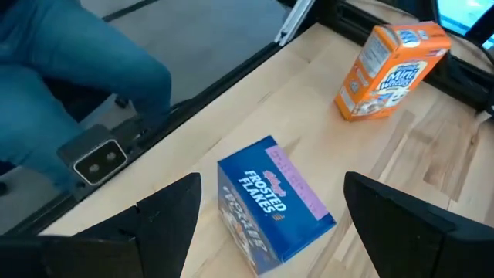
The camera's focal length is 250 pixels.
### What sign is the orange box at [405, 49]'s horizontal offset from centre if leftward counts as positive, positive or negative?
Negative

### Sweeping your eyes across from the left edge, would the orange box at [405, 49] be seen after or before the midpoint?
After

